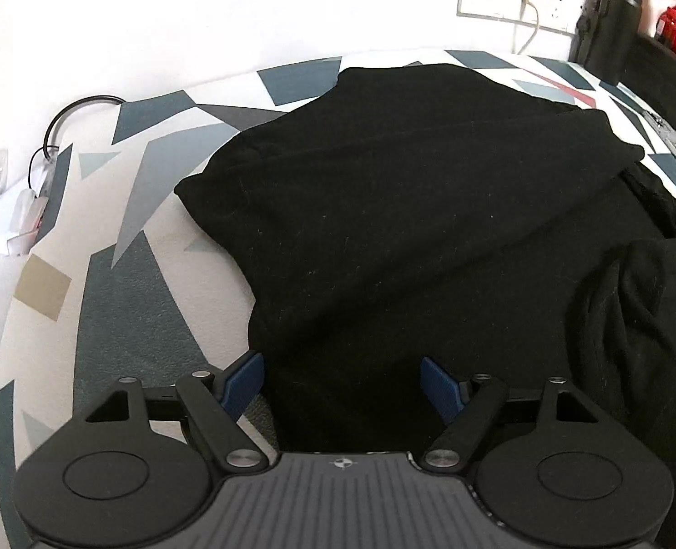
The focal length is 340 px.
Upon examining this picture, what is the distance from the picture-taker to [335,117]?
26.1cm

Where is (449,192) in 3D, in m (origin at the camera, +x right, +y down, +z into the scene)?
(0.070, -0.052, 0.203)

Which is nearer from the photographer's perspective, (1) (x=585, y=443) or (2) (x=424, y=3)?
(1) (x=585, y=443)

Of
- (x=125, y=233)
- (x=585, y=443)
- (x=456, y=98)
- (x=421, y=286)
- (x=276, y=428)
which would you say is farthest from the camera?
(x=456, y=98)

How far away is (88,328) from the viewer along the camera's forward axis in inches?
7.21

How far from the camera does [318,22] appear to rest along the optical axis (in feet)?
1.106

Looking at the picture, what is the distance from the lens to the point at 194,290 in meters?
0.191

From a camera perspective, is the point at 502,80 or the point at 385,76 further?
the point at 502,80

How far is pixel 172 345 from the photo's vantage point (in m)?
0.173

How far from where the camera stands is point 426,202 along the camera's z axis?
0.650 feet

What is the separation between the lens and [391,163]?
8.62 inches

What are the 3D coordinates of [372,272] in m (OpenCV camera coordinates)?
(0.017, -0.001, 0.172)

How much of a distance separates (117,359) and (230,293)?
0.278ft

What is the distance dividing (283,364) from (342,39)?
1.335ft

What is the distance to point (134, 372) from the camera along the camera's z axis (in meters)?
0.165

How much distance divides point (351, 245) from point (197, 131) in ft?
0.709

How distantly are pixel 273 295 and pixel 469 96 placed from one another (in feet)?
0.868

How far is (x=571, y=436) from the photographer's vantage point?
0.185ft

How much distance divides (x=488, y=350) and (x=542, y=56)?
1.969 ft

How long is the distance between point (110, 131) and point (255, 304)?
31.9 cm

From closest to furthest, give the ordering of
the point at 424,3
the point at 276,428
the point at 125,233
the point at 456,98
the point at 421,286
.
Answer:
the point at 276,428 → the point at 421,286 → the point at 125,233 → the point at 456,98 → the point at 424,3

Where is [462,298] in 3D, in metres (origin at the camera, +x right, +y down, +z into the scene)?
(0.065, 0.013, 0.170)

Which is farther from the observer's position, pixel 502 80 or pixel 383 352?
pixel 502 80
